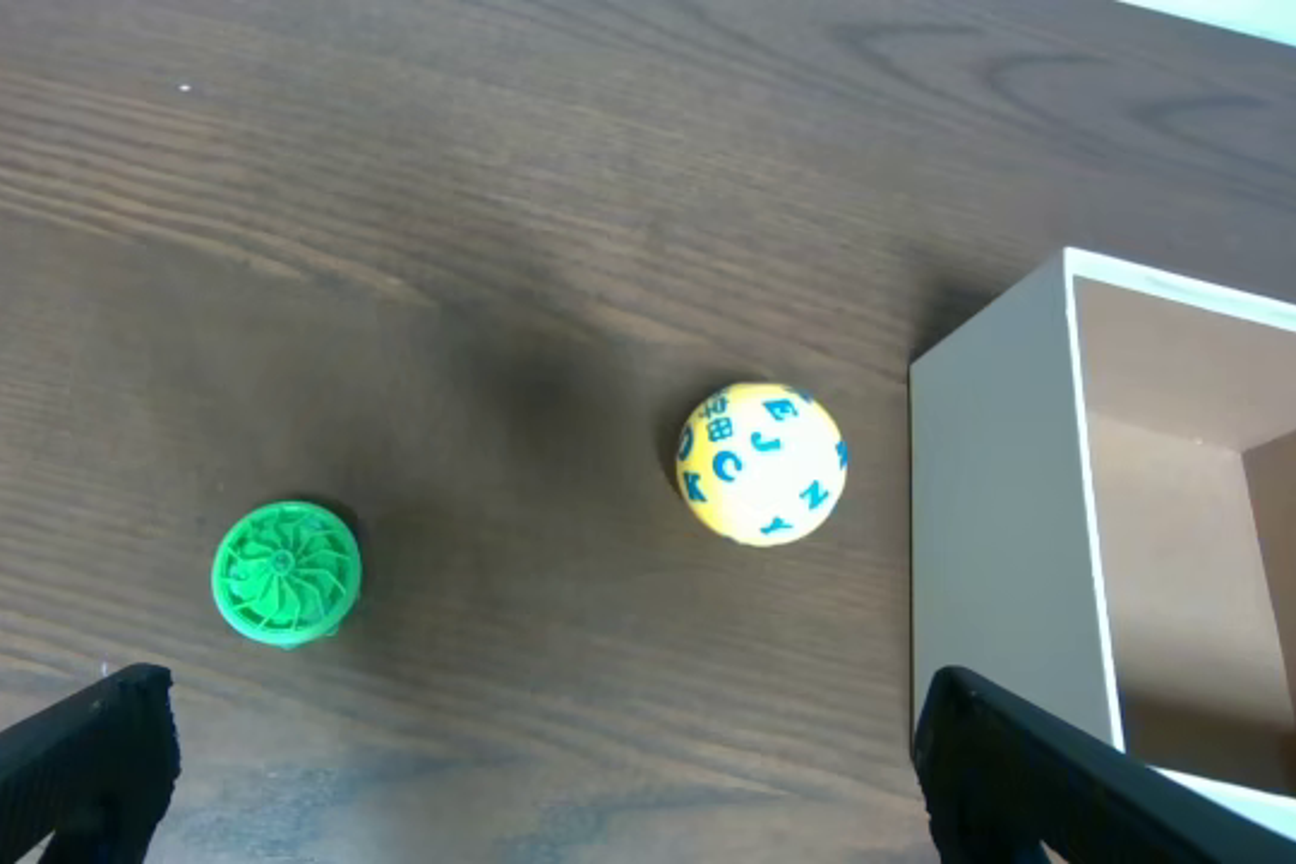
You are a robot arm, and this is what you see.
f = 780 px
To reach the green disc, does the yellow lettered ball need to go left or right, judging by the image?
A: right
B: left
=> B
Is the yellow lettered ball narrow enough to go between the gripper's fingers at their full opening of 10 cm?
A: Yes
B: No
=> A
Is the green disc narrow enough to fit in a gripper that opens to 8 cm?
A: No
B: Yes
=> B
